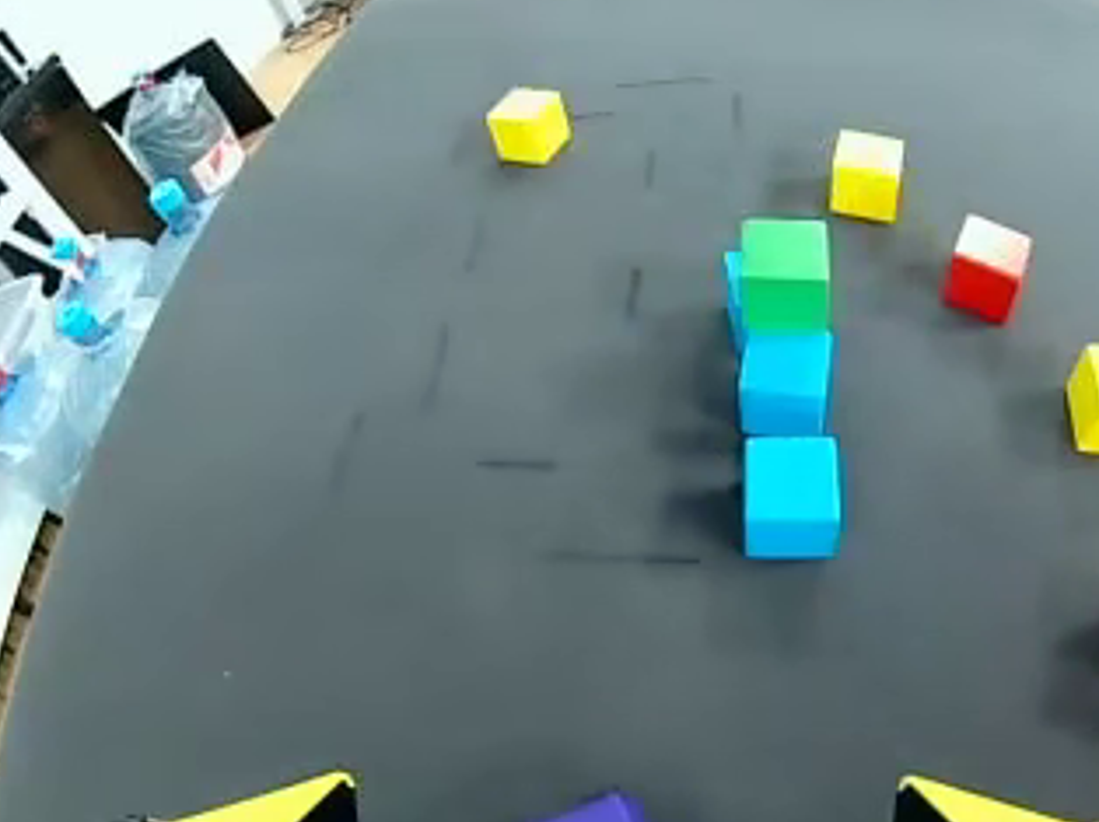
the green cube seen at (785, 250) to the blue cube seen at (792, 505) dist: 3 inches
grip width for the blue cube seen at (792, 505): 1 inch
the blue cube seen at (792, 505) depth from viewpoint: 9 inches
